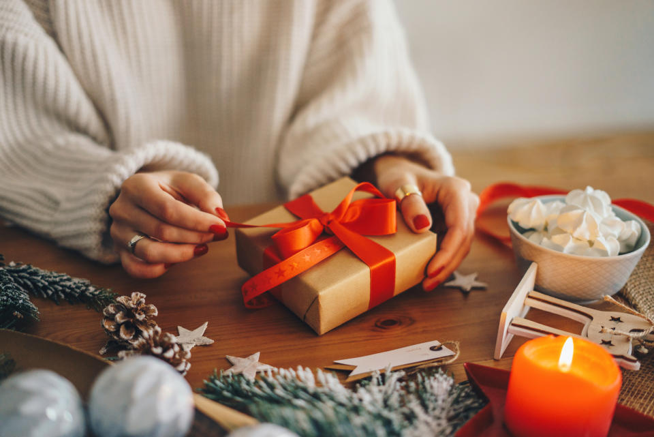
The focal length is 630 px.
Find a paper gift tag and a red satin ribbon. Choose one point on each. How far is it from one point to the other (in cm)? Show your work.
Paper gift tag: at (394, 358), depth ≈ 48.0 cm
Red satin ribbon: at (319, 247), depth ≈ 52.6 cm
Offset across the image ≈ 10.0 cm
Depth offset = 52.6 - 48.0 = 4.6 cm
Straight-line distance = √(offset across the image² + depth offset²) = √(10.0² + 4.6²) = 11.0 cm
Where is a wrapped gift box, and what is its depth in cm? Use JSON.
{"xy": [338, 270], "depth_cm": 51.1}
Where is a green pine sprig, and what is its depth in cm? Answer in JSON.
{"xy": [347, 404], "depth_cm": 40.8}
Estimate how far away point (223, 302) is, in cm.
55.4
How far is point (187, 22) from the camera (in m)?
0.760
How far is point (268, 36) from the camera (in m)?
0.779
